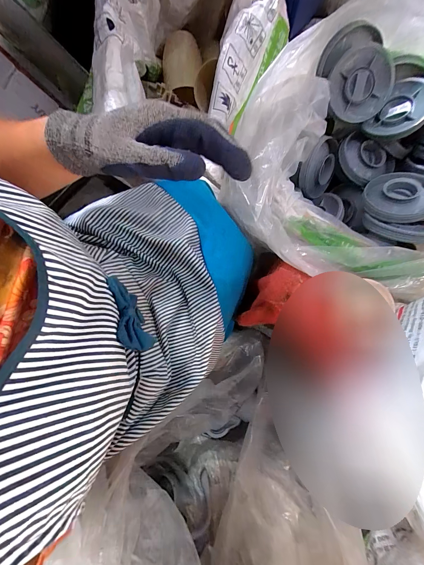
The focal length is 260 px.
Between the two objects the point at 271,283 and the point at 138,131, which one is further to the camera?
the point at 271,283

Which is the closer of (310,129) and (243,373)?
(310,129)

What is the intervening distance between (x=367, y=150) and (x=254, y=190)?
14.64 inches

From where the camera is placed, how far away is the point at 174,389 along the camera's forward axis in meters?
0.41

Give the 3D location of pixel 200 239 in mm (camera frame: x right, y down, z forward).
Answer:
(-20, -76, 452)

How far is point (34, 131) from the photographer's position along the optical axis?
0.818 ft

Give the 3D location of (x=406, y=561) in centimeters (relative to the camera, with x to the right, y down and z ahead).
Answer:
(39.4, 56.4, 51.7)

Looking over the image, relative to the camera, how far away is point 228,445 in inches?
27.80

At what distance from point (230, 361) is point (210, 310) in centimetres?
27.5

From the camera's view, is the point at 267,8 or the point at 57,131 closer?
the point at 57,131

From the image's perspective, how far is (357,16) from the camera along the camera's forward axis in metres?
0.52

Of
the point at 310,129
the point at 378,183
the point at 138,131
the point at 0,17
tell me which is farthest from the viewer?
the point at 0,17

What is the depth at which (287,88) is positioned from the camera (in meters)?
0.50

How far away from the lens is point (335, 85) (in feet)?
1.85

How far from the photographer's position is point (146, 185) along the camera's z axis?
46.9 cm

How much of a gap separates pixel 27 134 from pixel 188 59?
841 mm

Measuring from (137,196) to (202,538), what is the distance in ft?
2.67

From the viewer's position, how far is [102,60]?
571 mm

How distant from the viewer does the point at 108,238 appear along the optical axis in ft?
1.41

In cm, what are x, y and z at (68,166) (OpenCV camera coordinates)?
(-14.6, -11.8, 26.0)

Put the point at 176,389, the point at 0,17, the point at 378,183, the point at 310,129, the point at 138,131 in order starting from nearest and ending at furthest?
the point at 138,131 < the point at 176,389 < the point at 310,129 < the point at 378,183 < the point at 0,17

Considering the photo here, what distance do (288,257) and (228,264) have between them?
115 mm

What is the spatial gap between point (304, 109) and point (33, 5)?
3.073ft
